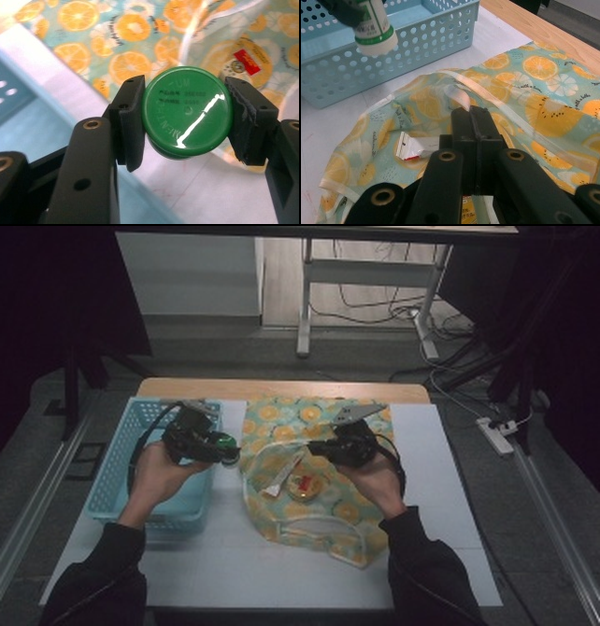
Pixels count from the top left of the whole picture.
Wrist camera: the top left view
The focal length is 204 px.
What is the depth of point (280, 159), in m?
0.067
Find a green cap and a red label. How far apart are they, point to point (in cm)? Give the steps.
Green cap: pixel (187, 119), depth ≈ 7.8 cm
Red label: pixel (246, 63), depth ≈ 25.1 cm
Offset across the image ≈ 10.8 cm
Depth offset = 25.1 − 7.8 = 17.3 cm
Total distance = √(offset across the image² + depth offset²) = √(10.8² + 17.3²) = 20.4 cm
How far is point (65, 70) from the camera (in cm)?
25.0
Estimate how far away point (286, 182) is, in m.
0.066
